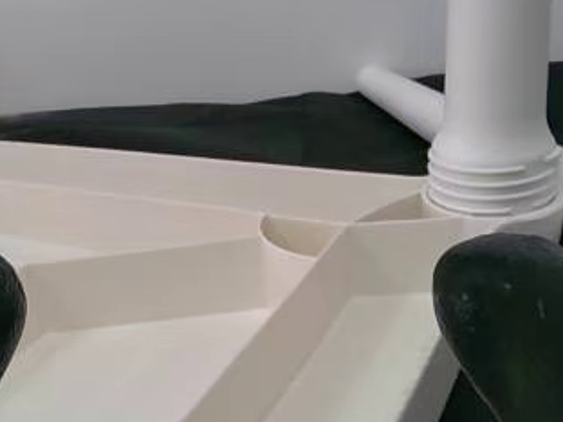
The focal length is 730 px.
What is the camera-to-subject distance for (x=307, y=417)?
202mm

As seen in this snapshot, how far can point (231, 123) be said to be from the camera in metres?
0.52

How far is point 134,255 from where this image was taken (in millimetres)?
258

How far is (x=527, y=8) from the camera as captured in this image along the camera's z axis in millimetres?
260

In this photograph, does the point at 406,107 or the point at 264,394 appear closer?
the point at 264,394

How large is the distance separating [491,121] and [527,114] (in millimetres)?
13

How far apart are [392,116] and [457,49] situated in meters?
0.25

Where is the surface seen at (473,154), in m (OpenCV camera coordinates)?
(0.067, -0.021, 0.272)

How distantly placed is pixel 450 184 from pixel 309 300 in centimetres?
7.7

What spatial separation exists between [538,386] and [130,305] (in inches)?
7.57

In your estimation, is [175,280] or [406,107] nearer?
[175,280]

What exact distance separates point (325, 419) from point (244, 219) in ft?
0.34

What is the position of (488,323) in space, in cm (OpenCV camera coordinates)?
(2.5, 1.4, 9.4)

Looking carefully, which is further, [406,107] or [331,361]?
[406,107]

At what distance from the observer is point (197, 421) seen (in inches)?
7.13

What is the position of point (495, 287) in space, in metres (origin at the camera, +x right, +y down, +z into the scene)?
(0.026, 0.009, 0.094)

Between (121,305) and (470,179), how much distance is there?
0.13 m

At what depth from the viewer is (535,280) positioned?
0.291 ft

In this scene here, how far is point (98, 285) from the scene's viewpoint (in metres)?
0.26

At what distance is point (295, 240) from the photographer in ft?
0.91

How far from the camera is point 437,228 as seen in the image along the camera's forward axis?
0.855 feet
